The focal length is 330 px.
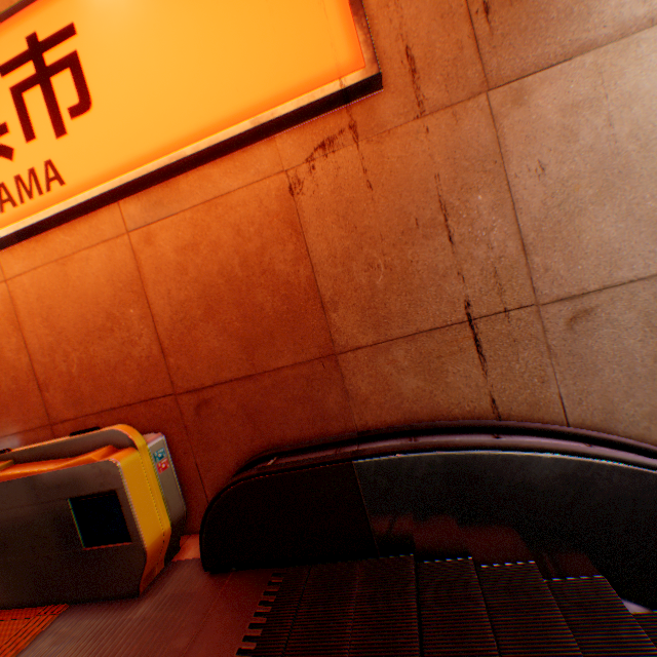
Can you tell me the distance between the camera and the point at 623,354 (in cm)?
222

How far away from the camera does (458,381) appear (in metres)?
2.45

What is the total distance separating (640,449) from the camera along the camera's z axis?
81.9 inches

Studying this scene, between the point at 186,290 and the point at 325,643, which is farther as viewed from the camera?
the point at 186,290

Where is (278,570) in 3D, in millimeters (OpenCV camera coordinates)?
(-345, 1675, 2275)

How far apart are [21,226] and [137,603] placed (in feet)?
10.5

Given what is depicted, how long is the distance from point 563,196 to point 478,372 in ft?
4.29

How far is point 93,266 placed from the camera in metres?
3.01

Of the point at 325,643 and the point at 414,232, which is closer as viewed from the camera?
the point at 325,643

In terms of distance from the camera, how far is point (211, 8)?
2.35 m

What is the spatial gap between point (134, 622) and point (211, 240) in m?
2.76

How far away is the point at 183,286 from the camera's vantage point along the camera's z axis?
2.84 m

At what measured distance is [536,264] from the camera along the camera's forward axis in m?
2.27

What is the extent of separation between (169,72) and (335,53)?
49.7 inches

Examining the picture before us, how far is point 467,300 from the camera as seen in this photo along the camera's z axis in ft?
7.82

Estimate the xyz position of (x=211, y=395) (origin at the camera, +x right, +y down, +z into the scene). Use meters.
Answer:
(-1.03, 0.59, 2.89)

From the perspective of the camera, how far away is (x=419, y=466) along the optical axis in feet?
6.79

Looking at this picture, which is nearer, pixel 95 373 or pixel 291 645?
pixel 291 645

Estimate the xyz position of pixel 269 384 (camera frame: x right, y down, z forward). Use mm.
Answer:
(-498, 472, 2770)

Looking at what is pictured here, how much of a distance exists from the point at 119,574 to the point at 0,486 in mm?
1203

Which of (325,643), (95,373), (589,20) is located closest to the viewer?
(325,643)

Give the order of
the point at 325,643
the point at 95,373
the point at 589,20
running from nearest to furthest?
the point at 325,643 < the point at 589,20 < the point at 95,373

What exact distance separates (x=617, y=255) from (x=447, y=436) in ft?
5.40
